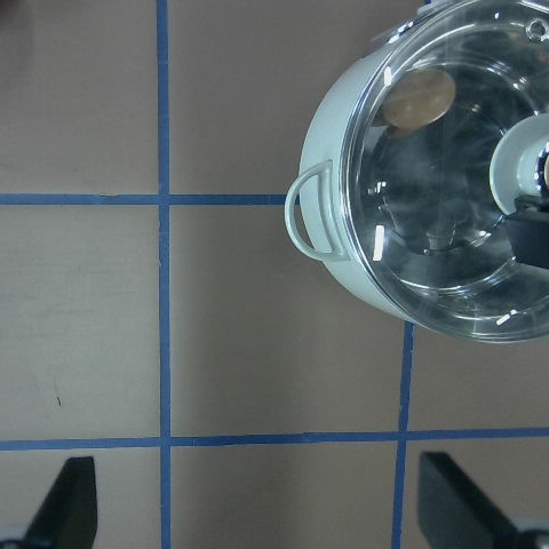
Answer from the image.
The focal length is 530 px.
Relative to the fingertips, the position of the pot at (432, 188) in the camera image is higher.
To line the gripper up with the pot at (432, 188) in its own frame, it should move 0.177 metres right and 0.100 metres up.
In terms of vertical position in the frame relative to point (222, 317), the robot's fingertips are further down.
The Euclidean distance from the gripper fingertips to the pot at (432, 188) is 0.374 metres.
